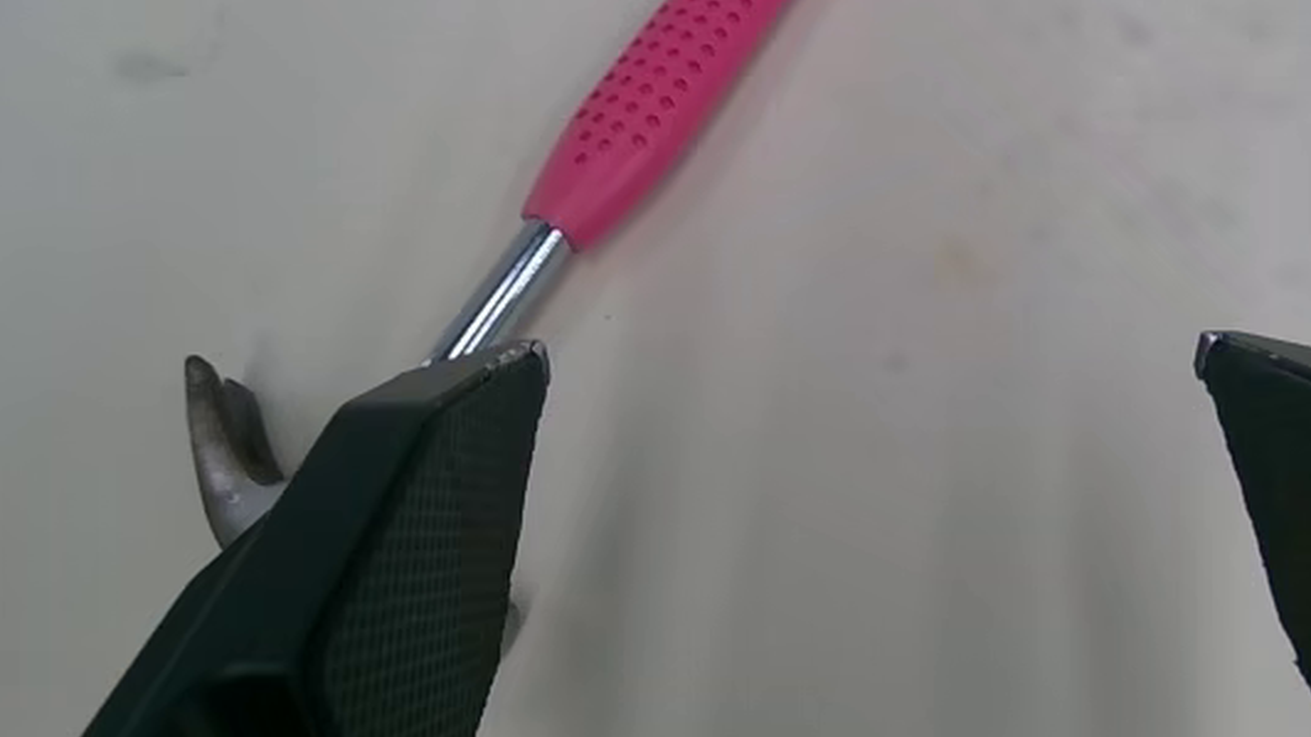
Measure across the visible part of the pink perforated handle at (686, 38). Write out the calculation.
Physical span ≈ 2.0 cm
Edges: (656, 15), (736, 76)
Span in pixels = √((736 - 656)² + (76 - 15)²) = 101 px
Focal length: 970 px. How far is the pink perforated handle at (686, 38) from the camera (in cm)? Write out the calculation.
Distance from the camera = focal length × physical span / span in pixels = 970 × 2.0 / 101 = 19.2 cm
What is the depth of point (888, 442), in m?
0.158
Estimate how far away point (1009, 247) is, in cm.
17.2
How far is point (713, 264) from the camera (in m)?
0.174
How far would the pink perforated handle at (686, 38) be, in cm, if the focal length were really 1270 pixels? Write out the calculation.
Distance from the camera = focal length × physical span / span in pixels = 1270 × 2.0 / 101 = 25.1 cm
